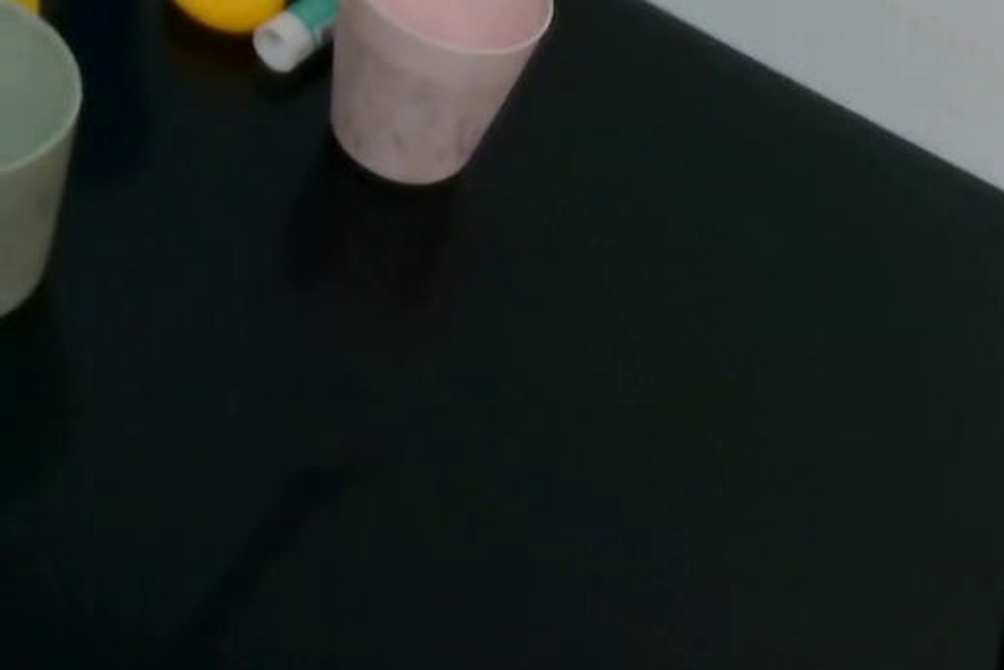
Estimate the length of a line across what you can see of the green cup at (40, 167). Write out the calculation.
Physical size ~ 8.8 cm
Edges: (40, 20), (40, 280)
Size in the image = 280 - 20 = 260 px
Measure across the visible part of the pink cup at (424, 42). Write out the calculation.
Physical size ~ 7.4 cm
Edges: (337, 35), (533, 51)
Size in the image = sqrt((533 - 337)**2 + (51 - 35)**2) = 197 px
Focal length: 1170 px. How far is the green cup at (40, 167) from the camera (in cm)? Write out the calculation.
Distance from the camera = focal length * physical size / size in the image = 1170 * 8.8 / 260 = 39.6 cm
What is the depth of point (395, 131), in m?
0.464
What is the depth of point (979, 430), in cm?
54.6
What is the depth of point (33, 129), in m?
0.369
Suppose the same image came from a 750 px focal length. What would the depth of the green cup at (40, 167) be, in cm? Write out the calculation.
Distance from the camera = focal length * physical size / size in the image = 750 * 8.8 / 260 = 25.4 cm
